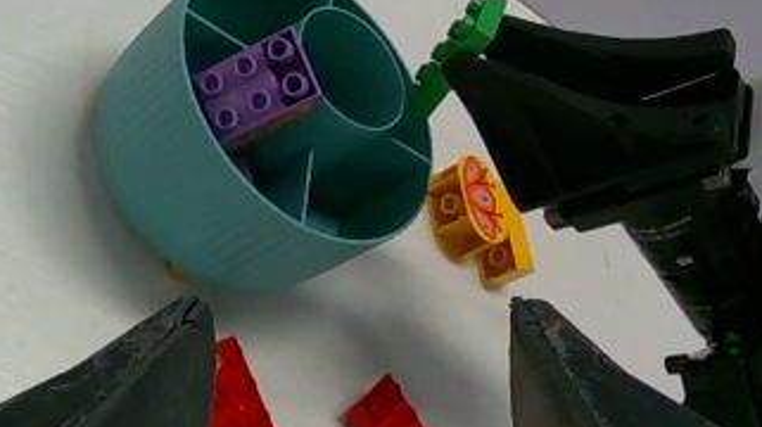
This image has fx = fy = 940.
Which way should I slide the picture under the crop box to centre the purple plastic brick at pixel x=255, y=91, right or left?
Right

Suppose a camera move to centre the purple plastic brick at pixel x=255, y=91 is too large. Which side of centre will the purple plastic brick at pixel x=255, y=91 end up on, right or left?
Right

